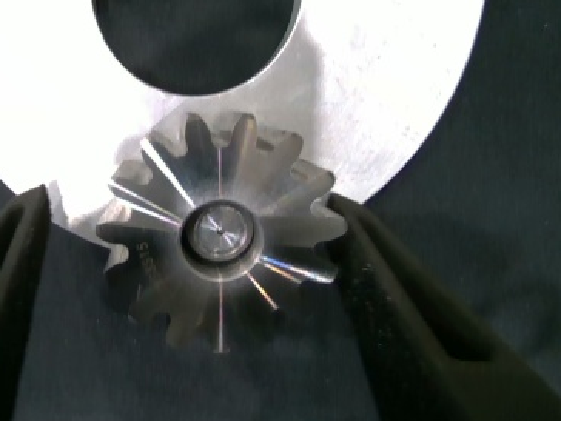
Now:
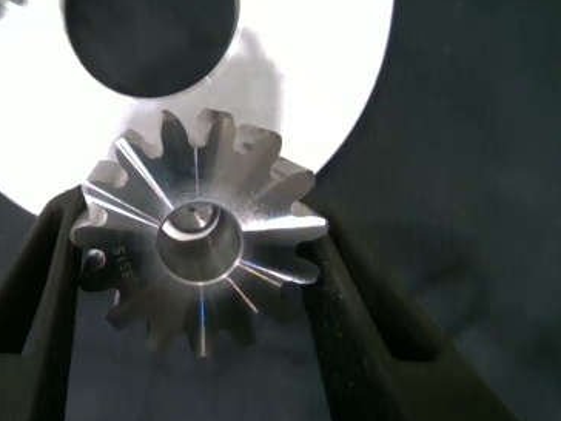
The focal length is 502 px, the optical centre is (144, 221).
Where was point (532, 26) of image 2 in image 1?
out of view
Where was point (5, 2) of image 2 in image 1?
out of view
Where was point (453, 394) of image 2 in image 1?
on the gripper
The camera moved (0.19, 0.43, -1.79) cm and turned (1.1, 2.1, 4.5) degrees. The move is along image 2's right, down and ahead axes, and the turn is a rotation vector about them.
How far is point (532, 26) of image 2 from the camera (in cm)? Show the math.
Same point in image 1: out of view, so can't triangulate
Depth ≈ 14.9 cm
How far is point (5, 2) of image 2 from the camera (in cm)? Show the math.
Same point in image 1: out of view, so can't triangulate
Depth ≈ 14.1 cm
